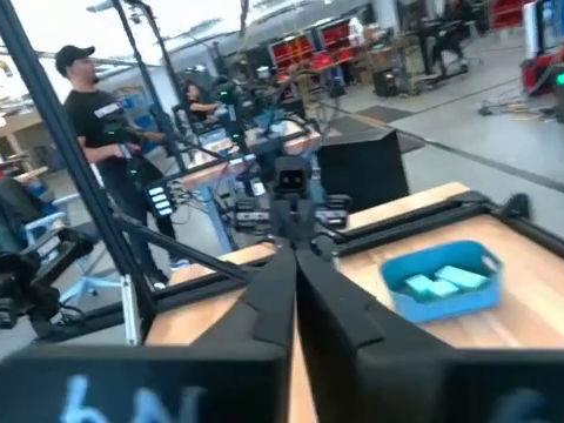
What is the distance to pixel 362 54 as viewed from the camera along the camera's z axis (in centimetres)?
539.8

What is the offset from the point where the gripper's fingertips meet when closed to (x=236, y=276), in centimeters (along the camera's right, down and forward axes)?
(-9.7, 11.7, 66.7)

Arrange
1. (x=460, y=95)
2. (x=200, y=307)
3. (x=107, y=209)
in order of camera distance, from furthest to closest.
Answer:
(x=460, y=95) → (x=200, y=307) → (x=107, y=209)

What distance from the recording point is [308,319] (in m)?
0.092

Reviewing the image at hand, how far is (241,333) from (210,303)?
74.5cm

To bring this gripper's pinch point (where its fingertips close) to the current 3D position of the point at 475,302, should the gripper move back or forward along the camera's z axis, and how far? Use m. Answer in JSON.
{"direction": "forward", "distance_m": 0.419}

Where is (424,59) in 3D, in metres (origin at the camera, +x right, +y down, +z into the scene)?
(2.047, -2.196, 5.565)

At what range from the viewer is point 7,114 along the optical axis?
4.289 metres

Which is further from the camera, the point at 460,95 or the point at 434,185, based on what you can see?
the point at 460,95

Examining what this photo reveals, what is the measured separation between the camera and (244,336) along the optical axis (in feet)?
0.203

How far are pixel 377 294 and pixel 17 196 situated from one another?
8.835ft

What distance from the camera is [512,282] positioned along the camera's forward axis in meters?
0.575

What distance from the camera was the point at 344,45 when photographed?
5289 mm

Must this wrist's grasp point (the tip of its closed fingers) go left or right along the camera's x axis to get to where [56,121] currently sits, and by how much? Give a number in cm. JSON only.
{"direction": "left", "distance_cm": 40.5}

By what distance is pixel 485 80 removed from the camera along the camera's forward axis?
5297mm

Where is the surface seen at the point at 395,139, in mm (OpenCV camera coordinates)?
(760, -489, 2610)

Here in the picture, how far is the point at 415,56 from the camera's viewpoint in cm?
557.1

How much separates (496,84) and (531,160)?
263.4cm

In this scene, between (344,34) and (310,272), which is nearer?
(310,272)

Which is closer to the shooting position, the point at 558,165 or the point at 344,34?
the point at 558,165

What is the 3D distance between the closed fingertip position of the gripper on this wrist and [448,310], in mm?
491

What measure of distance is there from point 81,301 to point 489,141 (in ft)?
12.058

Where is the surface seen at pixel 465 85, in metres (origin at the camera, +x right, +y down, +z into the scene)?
(2.523, -1.743, 5.362)

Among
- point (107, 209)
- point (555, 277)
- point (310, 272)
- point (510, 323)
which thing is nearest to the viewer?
point (310, 272)

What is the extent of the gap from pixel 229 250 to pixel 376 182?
111.8 cm

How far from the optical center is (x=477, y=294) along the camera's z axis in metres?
0.525

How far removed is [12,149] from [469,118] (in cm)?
533.9
